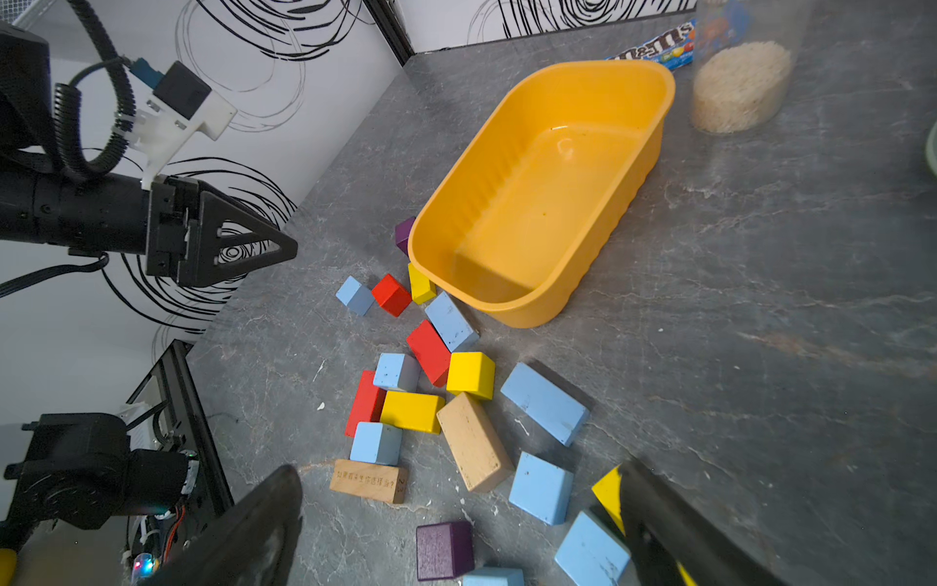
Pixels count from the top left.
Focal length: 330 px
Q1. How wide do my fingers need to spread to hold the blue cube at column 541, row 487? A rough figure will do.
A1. 35 mm

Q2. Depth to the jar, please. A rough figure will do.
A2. 223 mm

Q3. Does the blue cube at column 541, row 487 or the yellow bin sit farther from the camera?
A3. The yellow bin

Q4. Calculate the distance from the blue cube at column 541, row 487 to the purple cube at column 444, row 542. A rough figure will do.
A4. 75 mm

